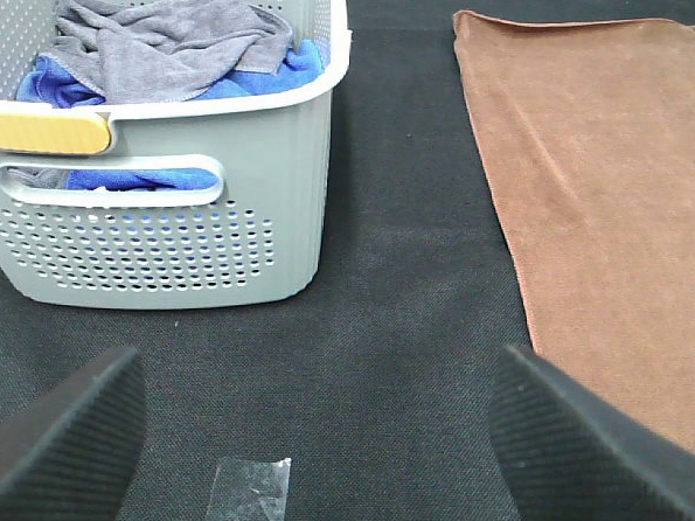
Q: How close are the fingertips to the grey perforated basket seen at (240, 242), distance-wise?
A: 25.4 centimeters
